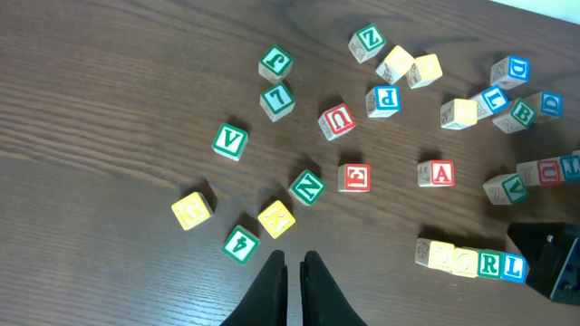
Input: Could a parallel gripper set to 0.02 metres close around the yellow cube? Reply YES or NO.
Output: NO
